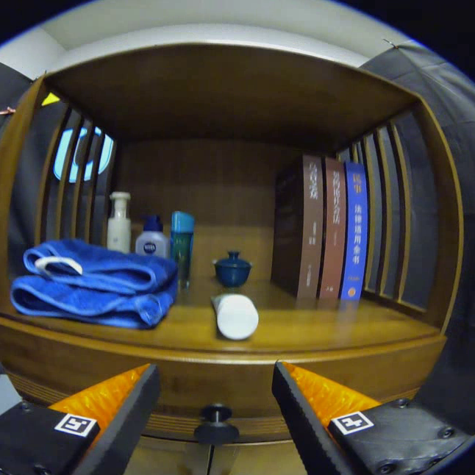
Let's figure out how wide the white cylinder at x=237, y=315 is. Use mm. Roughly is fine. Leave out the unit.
38
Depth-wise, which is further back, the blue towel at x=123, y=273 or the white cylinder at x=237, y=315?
blue towel
